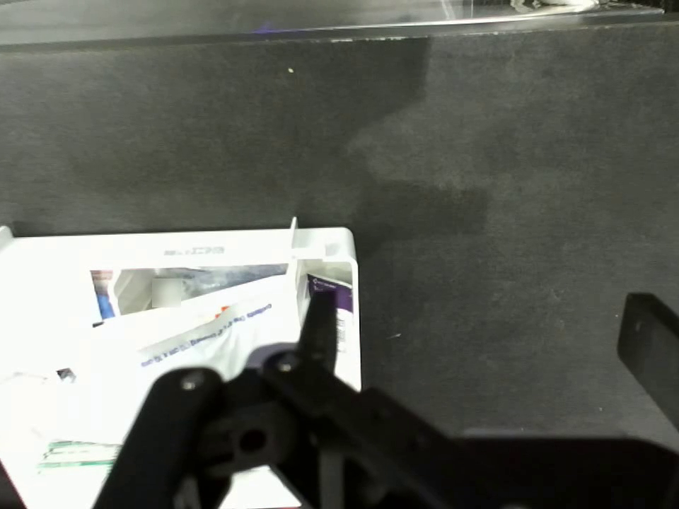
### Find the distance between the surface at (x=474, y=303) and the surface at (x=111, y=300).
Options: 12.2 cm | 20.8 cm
20.8 cm

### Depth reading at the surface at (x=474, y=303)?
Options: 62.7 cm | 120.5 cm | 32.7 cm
32.7 cm

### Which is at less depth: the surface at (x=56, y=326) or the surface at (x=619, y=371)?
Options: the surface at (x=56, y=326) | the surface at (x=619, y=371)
the surface at (x=56, y=326)

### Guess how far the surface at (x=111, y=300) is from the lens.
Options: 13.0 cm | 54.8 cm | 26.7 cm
26.7 cm

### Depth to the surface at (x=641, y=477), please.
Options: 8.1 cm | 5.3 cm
8.1 cm

